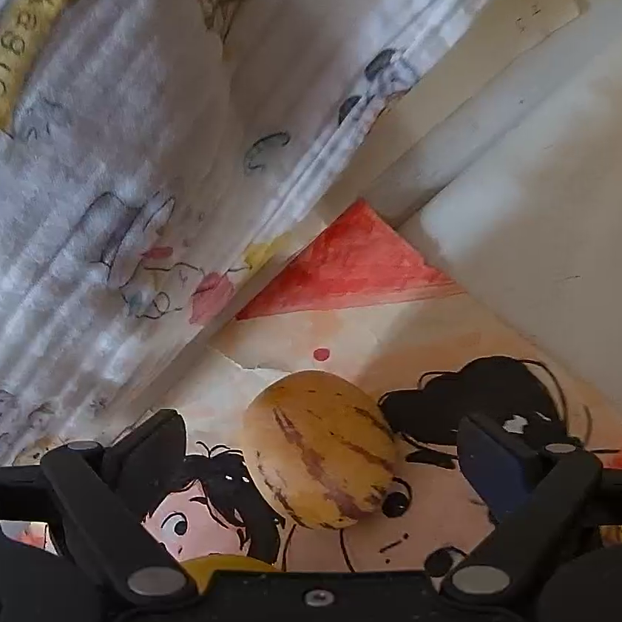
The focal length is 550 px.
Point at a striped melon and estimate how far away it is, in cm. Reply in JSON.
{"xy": [319, 444], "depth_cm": 15.8}
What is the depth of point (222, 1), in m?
0.153
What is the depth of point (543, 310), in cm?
19.0
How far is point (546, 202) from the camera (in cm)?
21.6
